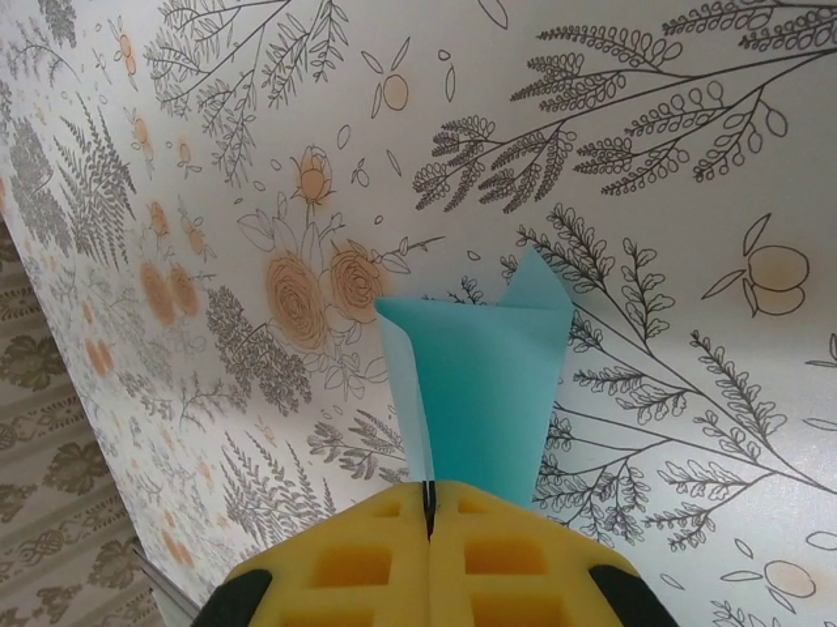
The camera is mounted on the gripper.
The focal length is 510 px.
(1) In this image, how far are the gripper's fingertips from the paper near 491,393? [millimetres]
Solution: 61
